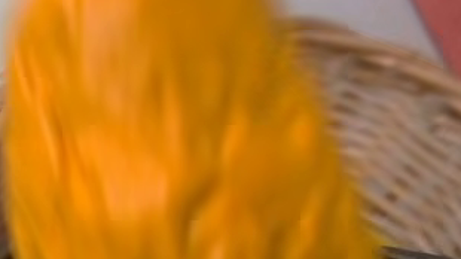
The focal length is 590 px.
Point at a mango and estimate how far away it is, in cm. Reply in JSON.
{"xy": [188, 225], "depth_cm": 7.4}
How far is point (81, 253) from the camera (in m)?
0.077
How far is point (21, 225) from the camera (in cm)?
8.2
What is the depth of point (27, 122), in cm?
8.2
